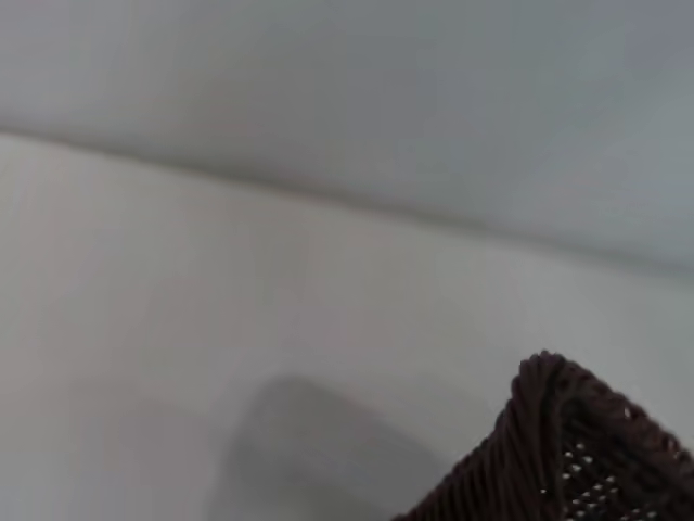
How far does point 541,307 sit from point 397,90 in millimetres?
179

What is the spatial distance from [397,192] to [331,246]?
0.059m

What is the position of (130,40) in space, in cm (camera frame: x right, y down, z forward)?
(-9.3, -9.9, 29.6)

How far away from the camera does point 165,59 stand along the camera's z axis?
0.306m

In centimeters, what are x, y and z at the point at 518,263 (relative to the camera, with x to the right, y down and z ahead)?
(12.0, 0.0, 44.6)

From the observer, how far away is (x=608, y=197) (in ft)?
1.422

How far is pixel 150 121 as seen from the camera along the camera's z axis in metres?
0.337

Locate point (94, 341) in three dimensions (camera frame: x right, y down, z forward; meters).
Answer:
(-0.106, 0.034, 0.287)

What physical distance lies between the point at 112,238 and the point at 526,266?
0.877 ft

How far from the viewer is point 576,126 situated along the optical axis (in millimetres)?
372

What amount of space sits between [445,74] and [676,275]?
299 millimetres

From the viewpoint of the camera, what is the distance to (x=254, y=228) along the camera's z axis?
0.368 meters

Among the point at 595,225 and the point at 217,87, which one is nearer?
the point at 217,87

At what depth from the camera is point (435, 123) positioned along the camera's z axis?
360mm

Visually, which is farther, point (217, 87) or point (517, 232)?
point (517, 232)

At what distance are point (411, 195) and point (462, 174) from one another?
34mm

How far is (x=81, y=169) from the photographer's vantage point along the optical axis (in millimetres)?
332

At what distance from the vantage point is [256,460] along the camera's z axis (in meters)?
0.284

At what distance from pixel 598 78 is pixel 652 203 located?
0.452 ft

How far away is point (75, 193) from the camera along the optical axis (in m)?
0.323
